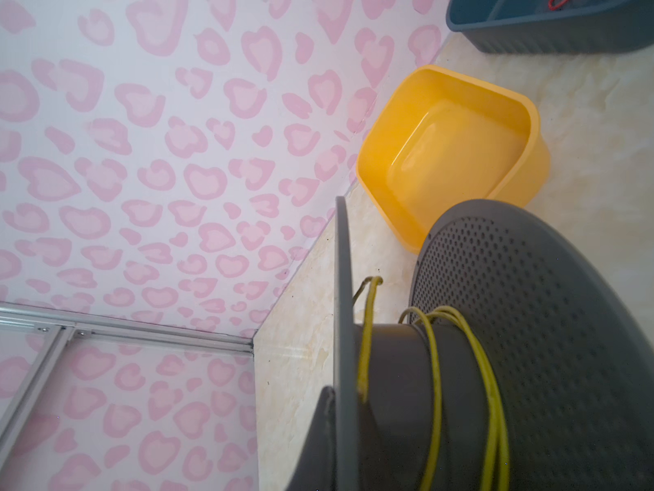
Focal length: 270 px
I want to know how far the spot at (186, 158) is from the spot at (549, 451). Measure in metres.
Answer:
roughly 0.555 m
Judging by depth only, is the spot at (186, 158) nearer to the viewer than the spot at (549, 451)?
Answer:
no
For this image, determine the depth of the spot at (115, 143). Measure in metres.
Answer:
roughly 0.461 m
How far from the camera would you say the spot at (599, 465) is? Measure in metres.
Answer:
roughly 0.062 m
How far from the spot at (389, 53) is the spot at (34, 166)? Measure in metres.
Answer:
roughly 0.594 m
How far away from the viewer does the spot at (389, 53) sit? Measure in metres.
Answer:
roughly 0.456 m
